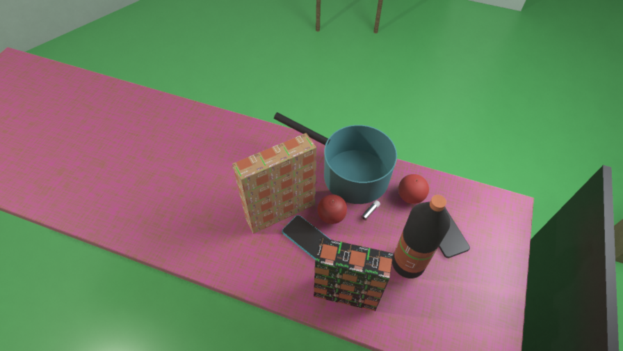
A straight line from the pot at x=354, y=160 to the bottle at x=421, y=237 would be 0.4 m long.
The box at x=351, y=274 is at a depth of 0.9 m.
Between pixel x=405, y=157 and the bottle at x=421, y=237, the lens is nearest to the bottle at x=421, y=237.
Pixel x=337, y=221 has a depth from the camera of 1.1 m.
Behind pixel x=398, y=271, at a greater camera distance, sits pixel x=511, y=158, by 1.1 m.
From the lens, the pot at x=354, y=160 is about 1.3 m away.
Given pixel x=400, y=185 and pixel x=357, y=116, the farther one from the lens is pixel x=357, y=116.
